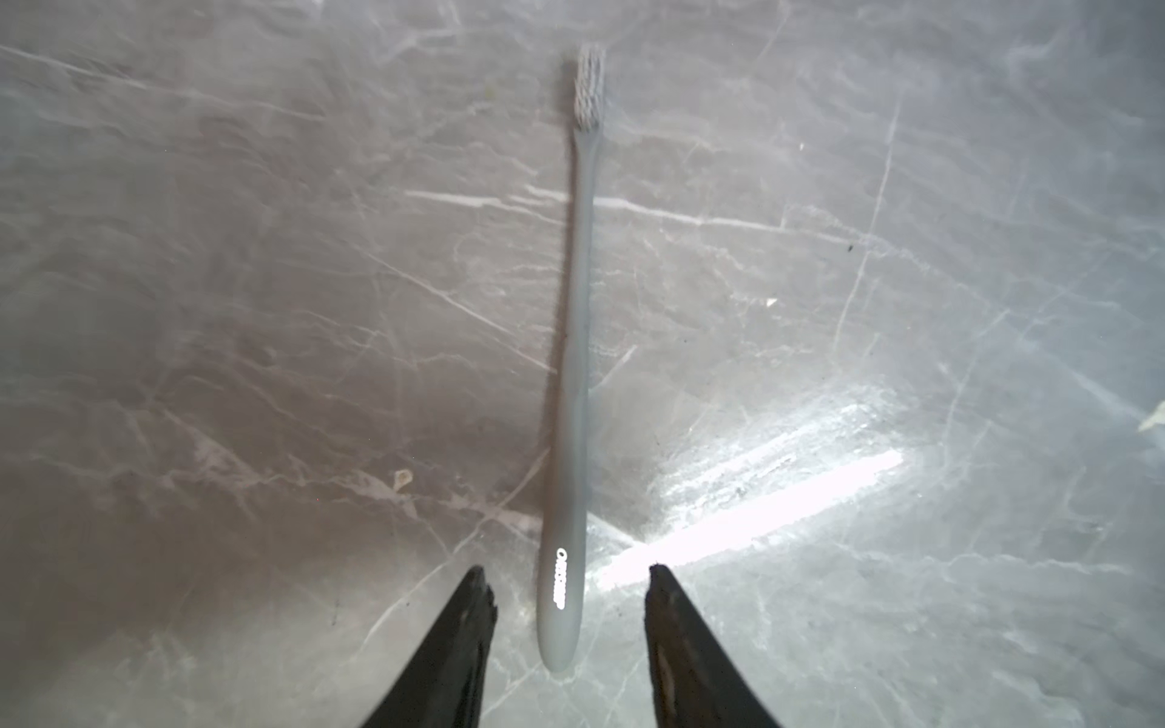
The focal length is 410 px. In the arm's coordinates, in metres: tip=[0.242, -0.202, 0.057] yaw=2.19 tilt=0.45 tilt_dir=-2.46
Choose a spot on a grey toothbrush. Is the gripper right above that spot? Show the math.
Grey toothbrush: at (564, 522)
Spot straight below the gripper: (574, 513)
Gap right in the picture ≈ -0.003 m
Gap up in the picture ≈ -0.003 m
Picture right, in the arm's axes = (cos(yaw), sin(yaw)) = (cos(2.19), sin(2.19)) = (-0.580, 0.814)
Picture up, in the arm's axes = (-sin(yaw), cos(yaw)) = (-0.814, -0.580)
Move = gap right × picture right + gap up × picture up = -0.003 × (-0.580, 0.814) + (-0.003) × (-0.814, -0.580) = (0.004, -0.001) m
New position = tip + move = (0.242, -0.202) + (0.004, -0.001) = (0.246, -0.203) m
Length of the move = √(0.004² + (-0.001)²) = 0.004 m
Lined up (within 0.02 m)? 0.004 < 0.02, so yes
